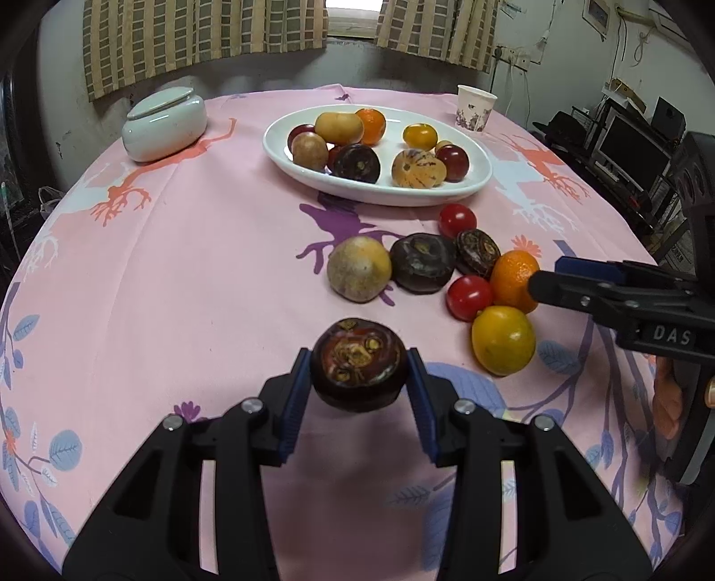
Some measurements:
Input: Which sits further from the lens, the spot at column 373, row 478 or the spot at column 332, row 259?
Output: The spot at column 332, row 259.
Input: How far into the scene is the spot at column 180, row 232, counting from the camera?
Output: About 19.2 cm.
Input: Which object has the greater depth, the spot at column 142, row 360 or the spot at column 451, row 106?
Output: The spot at column 451, row 106.
